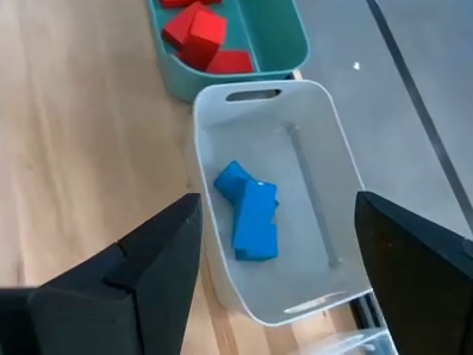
- Up or down in image to aim the fingers at the teal bin seen at (266, 31): up
- fingertips to the white bin seen at (274, 212) (centimetres): 25.5
- end effector approach offset of the teal bin seen at (266, 31) (centimetres): 36.6
